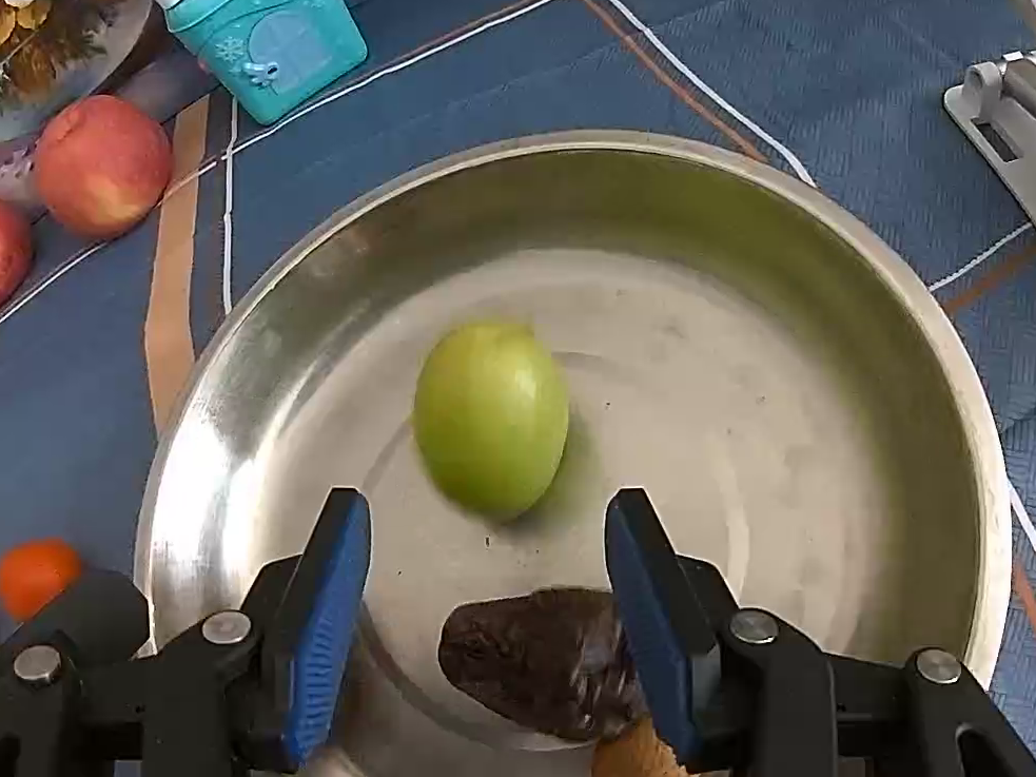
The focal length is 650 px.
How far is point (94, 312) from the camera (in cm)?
28.5
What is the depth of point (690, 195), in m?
0.177
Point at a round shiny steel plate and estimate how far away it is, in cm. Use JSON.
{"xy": [761, 369], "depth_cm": 16.9}
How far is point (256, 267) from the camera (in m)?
0.248
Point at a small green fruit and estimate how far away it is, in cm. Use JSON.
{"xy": [492, 412], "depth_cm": 15.3}
